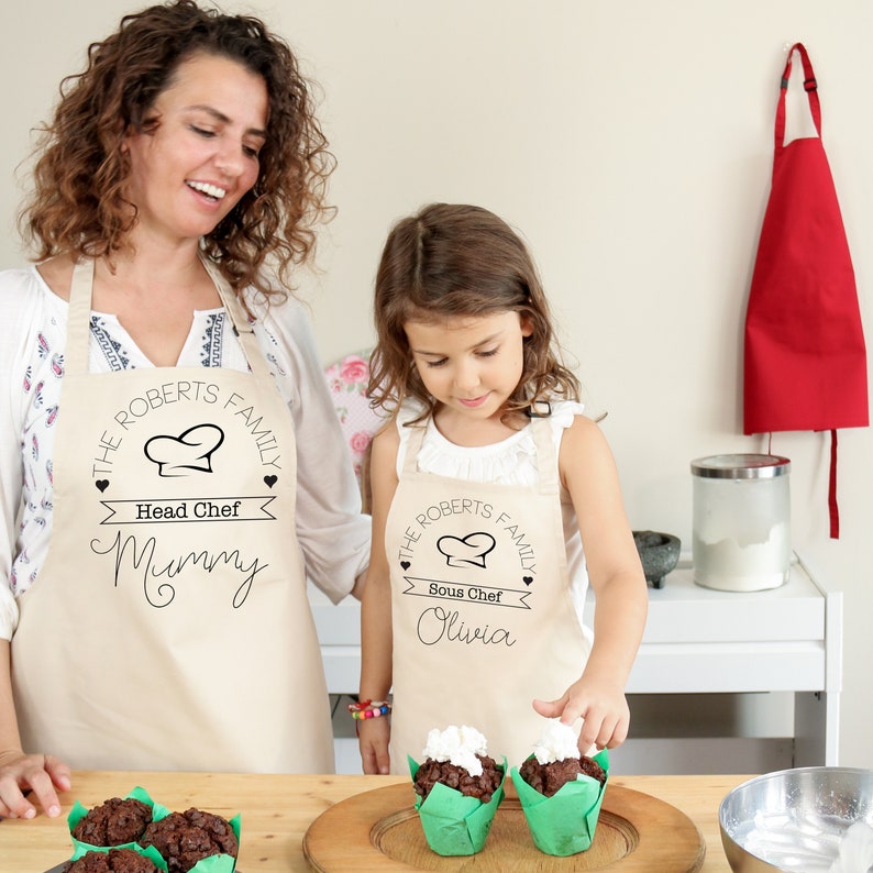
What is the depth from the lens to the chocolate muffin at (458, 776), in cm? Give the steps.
Edges: (412, 778), (504, 778)
Real size across the line of sight ≈ 8.5 cm
Apparent size = 504 - 412 = 92 px
Focal length ≈ 1120 px
Depth = focal length × real size / apparent size = 1120 × 8.5 / 92 = 103.5 cm
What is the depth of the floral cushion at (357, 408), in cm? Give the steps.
Edges: (336, 361), (359, 480)
Real size across the line of sight ≈ 30.8 cm
Apparent size = √((359 - 336)² + (480 - 361)²) = 121 px
Depth = focal length × real size / apparent size = 1120 × 30.8 / 121 = 285.1 cm
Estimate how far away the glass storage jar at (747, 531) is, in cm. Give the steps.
Edges: (740, 453), (740, 592)
Real size across the line of sight ≈ 30.9 cm
Apparent size = 592 - 453 = 139 px
Depth = focal length × real size / apparent size = 1120 × 30.9 / 139 = 249.0 cm
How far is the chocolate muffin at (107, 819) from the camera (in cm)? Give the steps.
Edges: (78, 821), (152, 821)
Real size across the line of sight ≈ 6.3 cm
Apparent size = 152 - 78 = 74 px
Depth = focal length × real size / apparent size = 1120 × 6.3 / 74 = 95.4 cm
